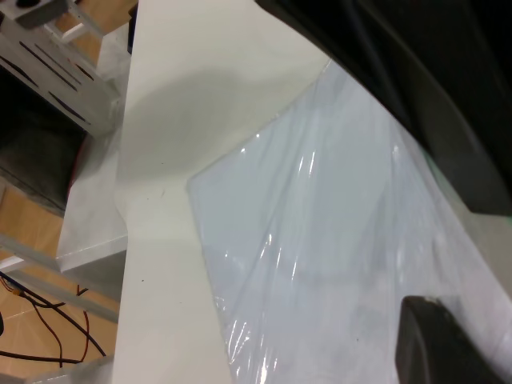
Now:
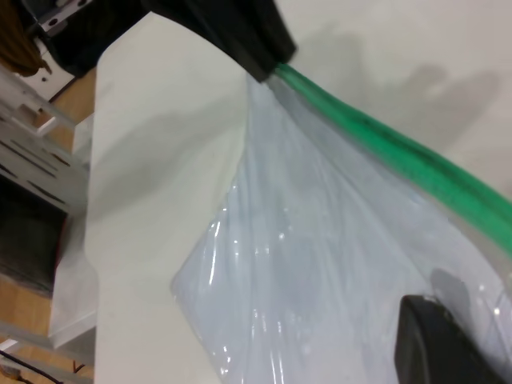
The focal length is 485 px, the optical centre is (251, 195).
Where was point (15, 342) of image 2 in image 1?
[21, 260]
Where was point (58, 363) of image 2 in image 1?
[60, 283]
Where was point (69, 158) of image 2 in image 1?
[93, 72]
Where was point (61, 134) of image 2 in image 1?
[86, 43]
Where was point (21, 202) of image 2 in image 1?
[39, 114]
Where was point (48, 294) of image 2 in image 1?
[60, 212]
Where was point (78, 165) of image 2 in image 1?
[102, 80]
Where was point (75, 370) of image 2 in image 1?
[78, 293]
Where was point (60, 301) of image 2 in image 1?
[70, 222]
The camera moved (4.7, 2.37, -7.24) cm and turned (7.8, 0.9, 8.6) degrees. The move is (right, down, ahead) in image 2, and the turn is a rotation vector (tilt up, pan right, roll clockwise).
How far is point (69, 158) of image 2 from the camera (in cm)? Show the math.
Match in image 1: (93, 72)
Lens distortion: small
Corrected for the turn = (93, 72) rotated by (-7.8, -0.9, -8.6) degrees = (77, 165)
Parallax in x = 77 − 69 = 8 px, too small to triangulate
Estimated depth ≈ 132.5 cm
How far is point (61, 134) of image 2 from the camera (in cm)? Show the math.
Match in image 1: (86, 43)
Lens distortion: small
Corrected for the turn = (86, 43) rotated by (-7.8, -0.9, -8.6) degrees = (67, 138)
Parallax in x = 67 − 61 = 6 px, too small to triangulate
Estimated depth ≈ 183.3 cm
